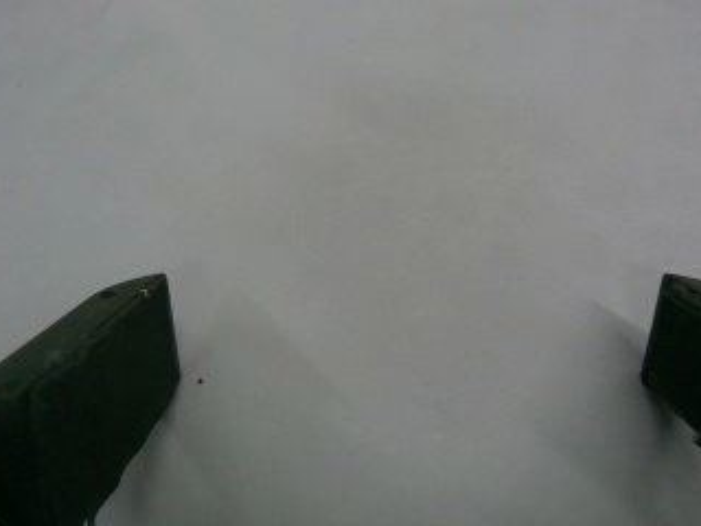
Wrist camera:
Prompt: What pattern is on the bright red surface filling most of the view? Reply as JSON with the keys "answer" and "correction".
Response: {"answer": null, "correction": "The surface is not bright red; it is a plain pale grey or whitish colour with no printed pattern."}

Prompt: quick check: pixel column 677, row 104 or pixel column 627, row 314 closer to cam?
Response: pixel column 627, row 314

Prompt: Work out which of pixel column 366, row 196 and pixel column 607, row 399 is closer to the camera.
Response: pixel column 607, row 399

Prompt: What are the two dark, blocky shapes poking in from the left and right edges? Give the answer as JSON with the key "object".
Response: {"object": "gripper fingers"}

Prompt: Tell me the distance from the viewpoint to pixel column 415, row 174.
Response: approx. 4.6 inches

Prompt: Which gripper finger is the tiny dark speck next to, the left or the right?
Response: The left one

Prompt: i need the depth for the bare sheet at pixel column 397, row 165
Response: approx. 4.6 inches

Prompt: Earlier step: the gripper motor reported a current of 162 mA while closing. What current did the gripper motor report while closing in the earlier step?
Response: The gripper motor reported a current of 162 mA.

